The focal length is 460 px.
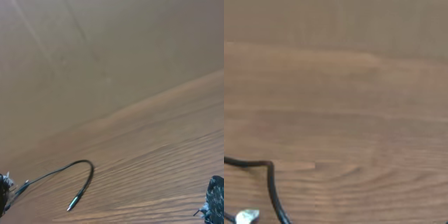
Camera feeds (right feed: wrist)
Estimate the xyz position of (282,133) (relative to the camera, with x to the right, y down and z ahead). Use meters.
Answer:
(-0.048, 0.021, 0.455)

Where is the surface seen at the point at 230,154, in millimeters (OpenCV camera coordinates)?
(-87, 37, 427)

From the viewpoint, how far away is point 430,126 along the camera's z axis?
1.514 feet

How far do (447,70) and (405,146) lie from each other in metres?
0.186

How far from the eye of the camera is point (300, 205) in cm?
36.5

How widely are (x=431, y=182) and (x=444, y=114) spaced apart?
12.3cm

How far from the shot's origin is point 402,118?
476 millimetres

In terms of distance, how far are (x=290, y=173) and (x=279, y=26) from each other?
0.933 feet

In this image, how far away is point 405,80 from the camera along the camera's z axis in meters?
0.552

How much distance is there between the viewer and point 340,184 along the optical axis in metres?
0.387

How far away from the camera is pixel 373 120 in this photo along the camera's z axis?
18.54 inches

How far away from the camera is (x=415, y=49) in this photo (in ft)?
1.993

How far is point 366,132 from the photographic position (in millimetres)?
453

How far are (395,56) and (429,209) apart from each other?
302 mm

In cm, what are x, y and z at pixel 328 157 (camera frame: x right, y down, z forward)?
(-0.5, 4.1, 41.9)

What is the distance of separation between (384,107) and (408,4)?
0.529 feet

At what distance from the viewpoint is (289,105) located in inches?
19.72
